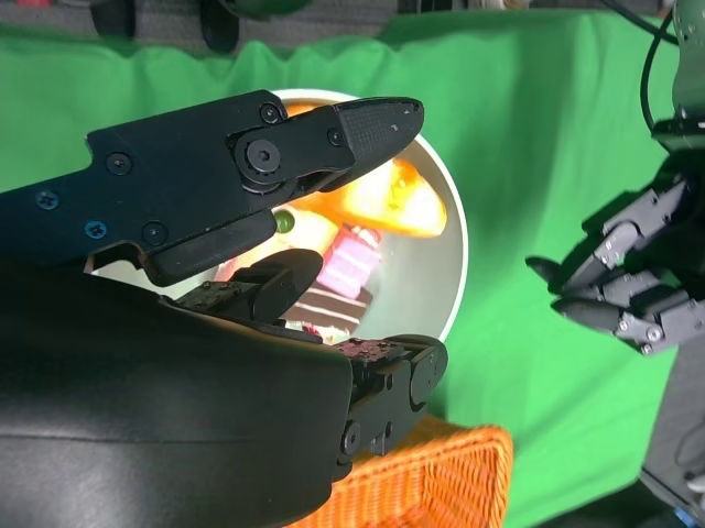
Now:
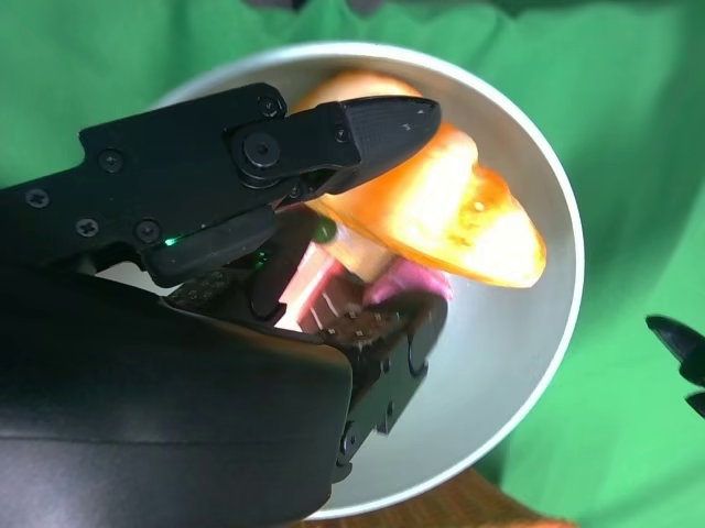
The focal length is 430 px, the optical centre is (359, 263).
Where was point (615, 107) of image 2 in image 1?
[481, 107]
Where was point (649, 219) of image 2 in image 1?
[522, 188]
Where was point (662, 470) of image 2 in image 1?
[568, 386]
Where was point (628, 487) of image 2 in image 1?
[545, 405]
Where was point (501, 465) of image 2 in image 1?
[445, 403]
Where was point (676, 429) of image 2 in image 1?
[572, 351]
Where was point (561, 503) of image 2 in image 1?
[496, 427]
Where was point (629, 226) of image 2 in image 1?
[509, 195]
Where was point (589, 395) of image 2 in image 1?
[503, 333]
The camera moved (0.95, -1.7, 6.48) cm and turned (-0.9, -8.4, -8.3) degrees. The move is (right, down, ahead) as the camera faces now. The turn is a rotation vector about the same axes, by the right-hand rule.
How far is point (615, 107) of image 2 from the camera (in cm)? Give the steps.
Same point in image 1: (481, 107)
Lens distortion: small
Without the rotation = (481, 107) rotated by (0.9, 8.4, 8.3) degrees = (577, 115)
Shift in x = 577 - 615 = -38 px
Pixels from centre = 577 - 359 = 218 px
Depth = (focal length × move right - pixels from centre × move ahead) / shift = (430 × 0.95 - 218 × 6.48) / (-38) = (408.5 - 1412.64) / (-38) = -1004.14 / (-38) = 26.4 cm
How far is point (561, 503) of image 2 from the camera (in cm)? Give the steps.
Same point in image 1: (496, 427)
Lens distortion: small
Without the rotation = (496, 427) rotated by (0.9, 8.4, 8.3) degrees = (541, 452)
Shift in y = 452 - 503 = -51 px
Pixels from centre = 452 - 263 = 189 px
Depth = (focal length × move down - pixels from centre × move ahead) / shift = (430 × (-1.7) - 189 × 6.48) / (-51) = (-731 - 1224.72) / (-51) = -1955.72 / (-51) = 38.3 cm
